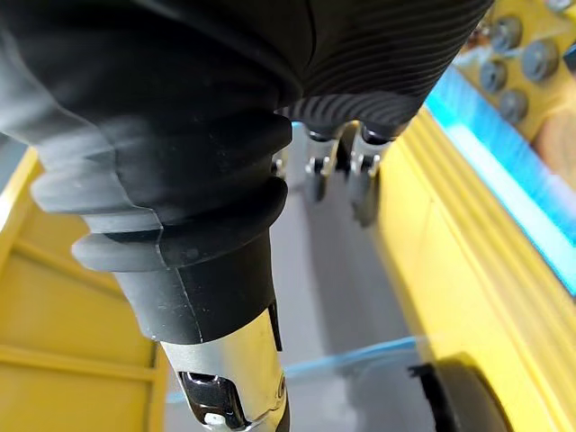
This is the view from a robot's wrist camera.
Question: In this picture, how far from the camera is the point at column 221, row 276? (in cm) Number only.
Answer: 7.3

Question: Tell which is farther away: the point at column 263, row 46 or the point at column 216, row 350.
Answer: point at column 216, row 350

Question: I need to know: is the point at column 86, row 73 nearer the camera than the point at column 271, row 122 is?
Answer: yes

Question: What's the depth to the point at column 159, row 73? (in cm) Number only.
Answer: 4.6

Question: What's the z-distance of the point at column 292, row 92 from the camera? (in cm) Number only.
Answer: 6.8

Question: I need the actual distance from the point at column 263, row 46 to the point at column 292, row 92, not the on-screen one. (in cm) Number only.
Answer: 1.6

